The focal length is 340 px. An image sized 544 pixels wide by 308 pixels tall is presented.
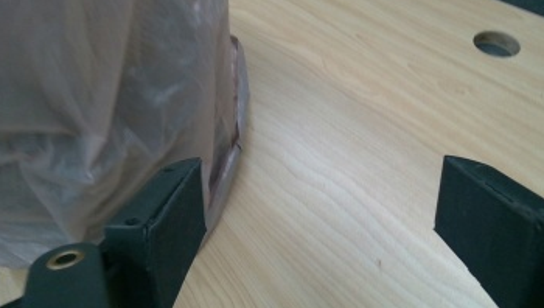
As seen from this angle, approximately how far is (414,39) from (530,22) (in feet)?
0.49

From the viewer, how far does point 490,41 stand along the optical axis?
15.00 inches

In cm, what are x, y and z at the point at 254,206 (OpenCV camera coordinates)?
(-1.4, 4.3, 27.8)

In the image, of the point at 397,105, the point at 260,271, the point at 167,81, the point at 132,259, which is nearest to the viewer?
the point at 132,259

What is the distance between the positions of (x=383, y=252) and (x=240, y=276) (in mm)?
106

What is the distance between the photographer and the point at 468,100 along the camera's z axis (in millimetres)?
328

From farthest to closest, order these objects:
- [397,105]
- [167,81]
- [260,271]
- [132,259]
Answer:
[397,105]
[260,271]
[167,81]
[132,259]

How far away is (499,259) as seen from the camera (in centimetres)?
7.3

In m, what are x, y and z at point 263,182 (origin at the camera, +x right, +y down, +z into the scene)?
(-0.007, 0.025, 0.291)

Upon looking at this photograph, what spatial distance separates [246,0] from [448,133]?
0.31 m

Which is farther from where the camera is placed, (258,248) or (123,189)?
(258,248)

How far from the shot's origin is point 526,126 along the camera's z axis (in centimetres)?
30.5

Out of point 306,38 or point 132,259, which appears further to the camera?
point 306,38

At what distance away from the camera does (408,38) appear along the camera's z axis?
39.1 cm

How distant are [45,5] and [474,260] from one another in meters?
0.17

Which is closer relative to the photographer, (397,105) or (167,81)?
(167,81)

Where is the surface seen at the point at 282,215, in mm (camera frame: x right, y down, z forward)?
(8, 49, 271)

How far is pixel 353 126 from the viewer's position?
1.045 ft

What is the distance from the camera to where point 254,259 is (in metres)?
0.25

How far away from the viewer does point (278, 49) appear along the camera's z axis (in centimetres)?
39.5

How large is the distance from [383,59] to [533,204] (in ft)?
1.09

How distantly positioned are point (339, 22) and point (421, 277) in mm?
312

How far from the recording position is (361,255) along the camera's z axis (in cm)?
24.6
